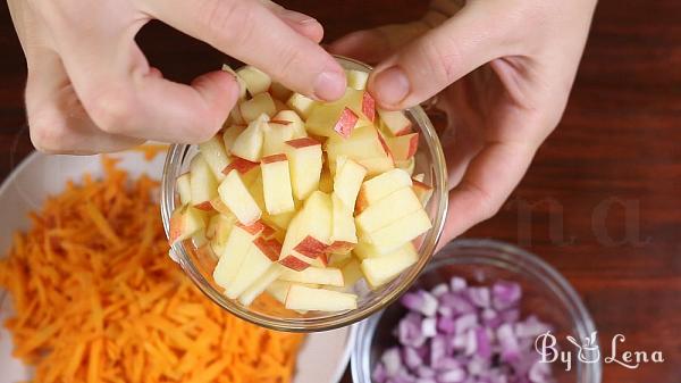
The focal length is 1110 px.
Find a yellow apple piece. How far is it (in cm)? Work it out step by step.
Position in the image: (319, 299)
Endpoints: (286, 297), (356, 302)
Apparent size = √((356 − 286)² + (302 − 297)²) = 70 px
Physical size ≈ 2.5 cm
Distance from the camera = focal length × physical size ÷ apparent size = 1110 × 2.5 ÷ 70 = 39.6 cm
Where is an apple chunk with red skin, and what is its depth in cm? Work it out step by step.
Position in the image: (304, 166)
Endpoints: (304, 138), (304, 198)
Apparent size = 198 − 138 = 60 px
Physical size ≈ 2.1 cm
Distance from the camera = focal length × physical size ÷ apparent size = 1110 × 2.1 ÷ 60 = 38.9 cm
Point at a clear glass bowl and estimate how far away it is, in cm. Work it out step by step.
Position in the image: (366, 293)
Endpoints: (186, 273), (445, 205)
Apparent size = √((445 − 186)² + (273 − 205)²) = 268 px
Physical size ≈ 10.1 cm
Distance from the camera = focal length × physical size ÷ apparent size = 1110 × 10.1 ÷ 268 = 41.8 cm
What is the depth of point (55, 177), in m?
0.525
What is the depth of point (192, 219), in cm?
39.4
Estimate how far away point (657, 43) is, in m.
0.549
